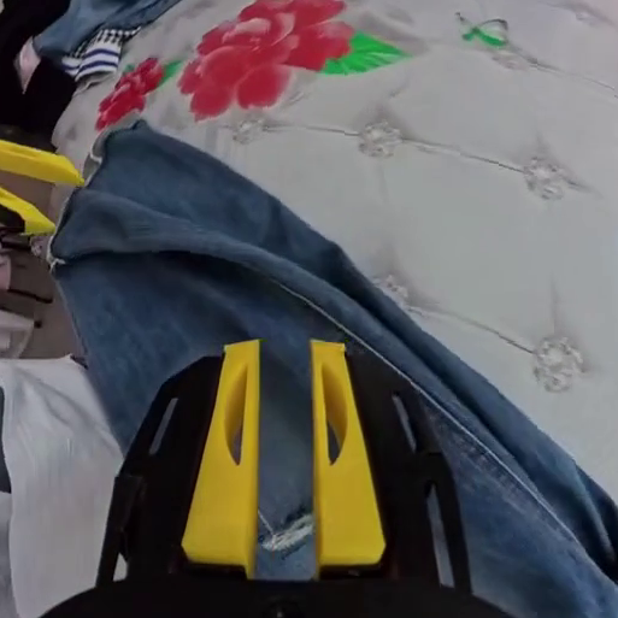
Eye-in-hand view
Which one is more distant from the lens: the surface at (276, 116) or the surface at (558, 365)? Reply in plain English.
Probably the surface at (276, 116).
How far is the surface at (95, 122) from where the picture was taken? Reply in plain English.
It's 15.5 inches away.
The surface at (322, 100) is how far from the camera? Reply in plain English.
It's 10.4 inches away.
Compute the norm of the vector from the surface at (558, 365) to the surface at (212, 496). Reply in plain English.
About 8.3 inches.
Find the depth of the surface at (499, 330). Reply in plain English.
Its depth is about 7.7 inches.
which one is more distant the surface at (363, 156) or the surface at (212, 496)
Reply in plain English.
Farther: the surface at (363, 156)
